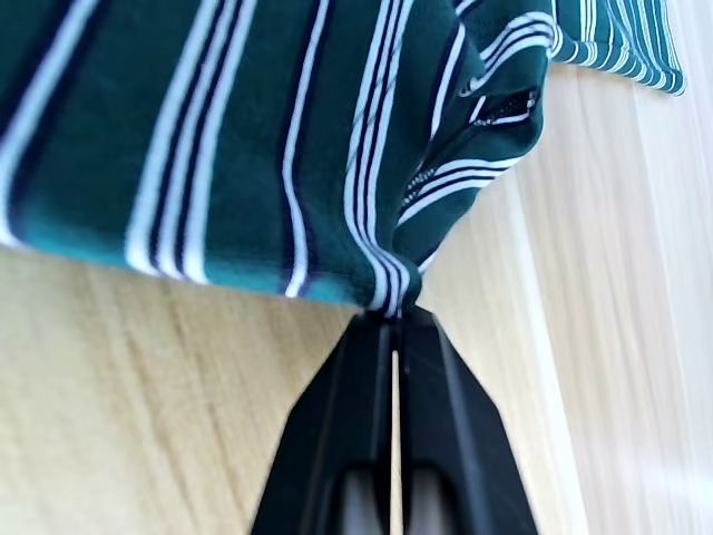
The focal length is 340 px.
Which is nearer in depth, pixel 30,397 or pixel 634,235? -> pixel 30,397
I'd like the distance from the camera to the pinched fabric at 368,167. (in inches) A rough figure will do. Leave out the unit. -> 4
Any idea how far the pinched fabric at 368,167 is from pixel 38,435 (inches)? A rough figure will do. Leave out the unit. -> 4
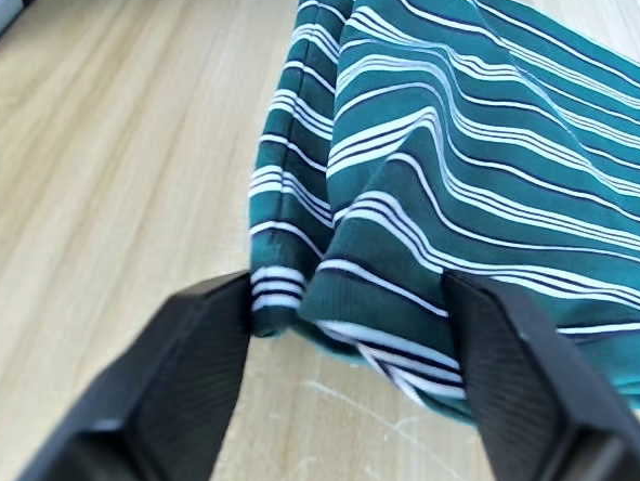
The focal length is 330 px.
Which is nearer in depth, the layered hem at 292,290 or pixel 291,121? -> layered hem at 292,290
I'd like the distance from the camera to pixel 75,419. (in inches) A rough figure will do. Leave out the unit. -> 2
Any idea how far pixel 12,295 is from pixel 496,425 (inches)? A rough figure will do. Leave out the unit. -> 6
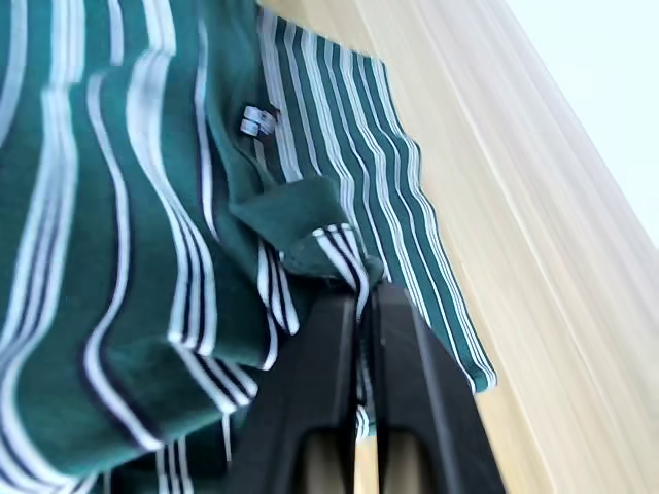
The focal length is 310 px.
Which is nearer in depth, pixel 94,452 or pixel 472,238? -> pixel 94,452
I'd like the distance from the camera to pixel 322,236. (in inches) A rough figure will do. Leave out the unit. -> 3
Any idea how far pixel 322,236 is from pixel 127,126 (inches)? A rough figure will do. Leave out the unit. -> 4
